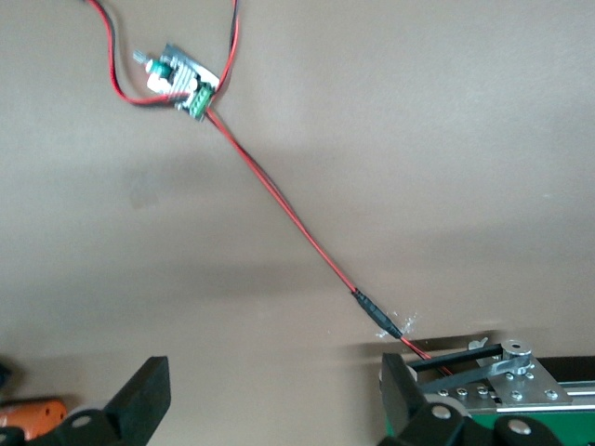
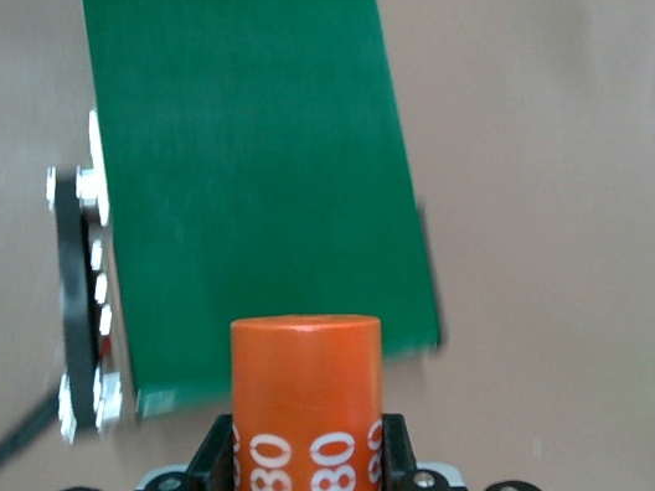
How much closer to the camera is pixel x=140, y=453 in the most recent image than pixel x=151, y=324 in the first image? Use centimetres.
7.9
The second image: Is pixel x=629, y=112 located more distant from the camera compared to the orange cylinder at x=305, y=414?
yep
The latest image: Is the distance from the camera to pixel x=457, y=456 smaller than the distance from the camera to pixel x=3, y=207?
nope
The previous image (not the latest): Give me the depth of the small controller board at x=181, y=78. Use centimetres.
27.2
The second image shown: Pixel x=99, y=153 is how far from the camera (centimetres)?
21.6
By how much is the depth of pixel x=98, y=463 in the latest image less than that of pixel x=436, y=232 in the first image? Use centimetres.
4.5
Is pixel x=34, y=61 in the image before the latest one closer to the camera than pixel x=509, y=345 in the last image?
yep
